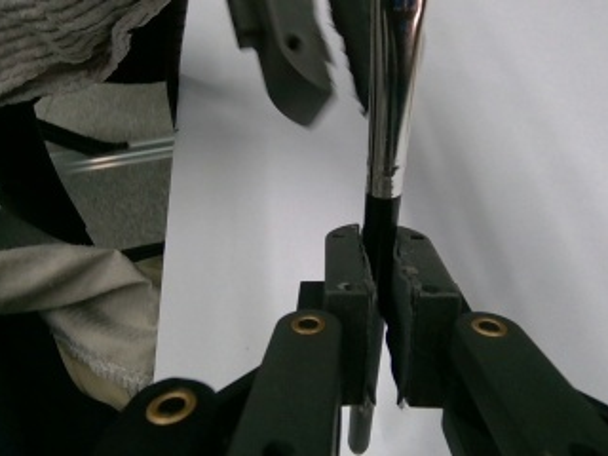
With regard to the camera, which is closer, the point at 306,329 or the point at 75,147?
the point at 306,329

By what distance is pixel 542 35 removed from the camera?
0.968ft

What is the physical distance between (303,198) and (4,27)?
6.76 inches

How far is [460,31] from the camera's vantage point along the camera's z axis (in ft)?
1.018

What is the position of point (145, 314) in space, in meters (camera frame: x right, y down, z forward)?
(-0.115, 0.063, 0.309)

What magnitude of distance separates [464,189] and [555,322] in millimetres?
85

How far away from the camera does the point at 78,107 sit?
136.2 cm

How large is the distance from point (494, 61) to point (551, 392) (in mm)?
294

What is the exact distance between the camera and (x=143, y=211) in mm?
1080

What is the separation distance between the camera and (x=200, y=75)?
32.1cm

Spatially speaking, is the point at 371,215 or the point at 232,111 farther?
the point at 232,111

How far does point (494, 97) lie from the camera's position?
0.267 meters

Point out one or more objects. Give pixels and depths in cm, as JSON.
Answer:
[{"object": "small makeup brush", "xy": [390, 124], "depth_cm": 7.3}]

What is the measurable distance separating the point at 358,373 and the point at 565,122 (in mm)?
247

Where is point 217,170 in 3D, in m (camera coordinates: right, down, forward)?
(-0.054, -0.037, 0.265)

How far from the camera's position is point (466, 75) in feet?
0.929

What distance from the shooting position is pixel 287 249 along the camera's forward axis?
0.226 metres

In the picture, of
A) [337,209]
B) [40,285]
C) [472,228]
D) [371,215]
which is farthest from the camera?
[40,285]
